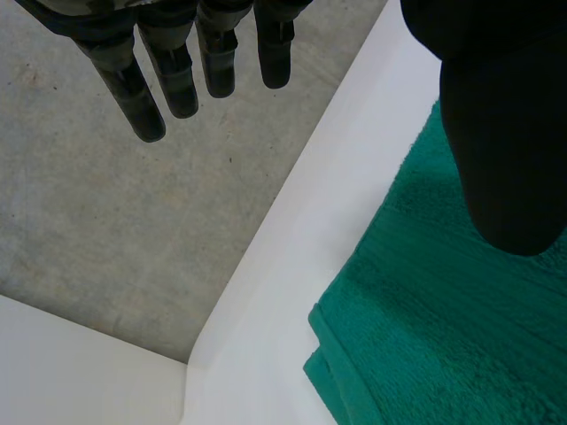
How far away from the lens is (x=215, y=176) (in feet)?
1.922

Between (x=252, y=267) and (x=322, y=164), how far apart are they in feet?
0.604

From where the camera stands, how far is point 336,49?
0.592 m

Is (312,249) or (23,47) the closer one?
(312,249)

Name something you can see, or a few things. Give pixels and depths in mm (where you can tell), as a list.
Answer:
- green towel (444, 336)
- white table (293, 266): 375 mm
- grey wall (115, 212): 559 mm

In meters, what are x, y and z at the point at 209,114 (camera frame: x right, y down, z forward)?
(-0.122, -0.164, 0.565)

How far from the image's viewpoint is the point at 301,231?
1.341ft

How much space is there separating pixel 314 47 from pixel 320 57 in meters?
0.018

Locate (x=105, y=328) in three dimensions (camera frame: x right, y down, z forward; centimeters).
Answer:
(-30.4, 19.2, 58.8)

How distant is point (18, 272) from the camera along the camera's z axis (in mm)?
541

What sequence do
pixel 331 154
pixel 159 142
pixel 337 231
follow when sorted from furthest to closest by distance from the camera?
1. pixel 159 142
2. pixel 331 154
3. pixel 337 231

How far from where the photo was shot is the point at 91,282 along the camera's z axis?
1.870 feet

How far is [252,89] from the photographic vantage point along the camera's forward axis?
22.57 inches

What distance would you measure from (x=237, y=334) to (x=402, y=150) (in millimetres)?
292

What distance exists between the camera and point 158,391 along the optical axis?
520 millimetres

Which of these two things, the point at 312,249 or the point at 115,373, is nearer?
the point at 312,249

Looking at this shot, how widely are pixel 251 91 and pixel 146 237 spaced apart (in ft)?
0.978

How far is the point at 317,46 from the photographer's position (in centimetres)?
58.4
